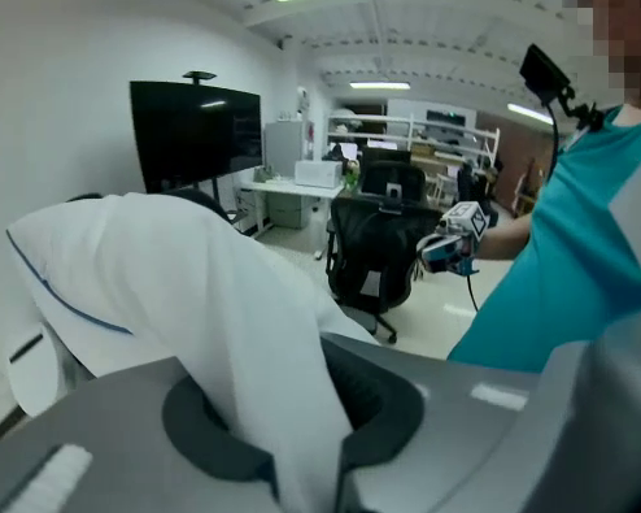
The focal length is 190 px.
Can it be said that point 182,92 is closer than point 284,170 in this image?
Yes

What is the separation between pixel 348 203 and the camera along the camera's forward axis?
85.4 cm

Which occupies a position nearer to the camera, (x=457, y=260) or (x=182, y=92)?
(x=457, y=260)

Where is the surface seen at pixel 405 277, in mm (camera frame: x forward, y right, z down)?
(1086, 482, 120)

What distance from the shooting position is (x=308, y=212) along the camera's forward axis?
2.903 meters

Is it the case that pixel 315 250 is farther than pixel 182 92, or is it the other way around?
pixel 315 250

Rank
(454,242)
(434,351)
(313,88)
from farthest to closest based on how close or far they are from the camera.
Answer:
(313,88)
(434,351)
(454,242)

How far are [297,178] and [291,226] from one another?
2.828 feet

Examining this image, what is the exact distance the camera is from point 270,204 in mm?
2649

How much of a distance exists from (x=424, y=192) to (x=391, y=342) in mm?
1051

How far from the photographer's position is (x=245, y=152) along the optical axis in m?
1.549

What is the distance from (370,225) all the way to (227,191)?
1668 millimetres

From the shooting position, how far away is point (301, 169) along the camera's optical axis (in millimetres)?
2014

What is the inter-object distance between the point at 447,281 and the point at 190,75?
2.931 m

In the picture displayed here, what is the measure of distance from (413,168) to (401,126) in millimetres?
4452

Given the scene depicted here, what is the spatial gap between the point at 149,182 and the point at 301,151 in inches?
69.53

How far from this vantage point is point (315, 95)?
3.092 m

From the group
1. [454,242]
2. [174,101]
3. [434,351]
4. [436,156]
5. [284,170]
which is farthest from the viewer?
[436,156]

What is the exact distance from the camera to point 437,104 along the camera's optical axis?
12.262 feet

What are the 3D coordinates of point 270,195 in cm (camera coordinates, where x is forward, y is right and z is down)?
(256.8, -68.3, -84.8)

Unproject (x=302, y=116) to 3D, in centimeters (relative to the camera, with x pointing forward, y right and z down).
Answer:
(214.1, -18.2, -178.4)

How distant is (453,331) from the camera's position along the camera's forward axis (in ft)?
4.735

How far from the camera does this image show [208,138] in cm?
114.0
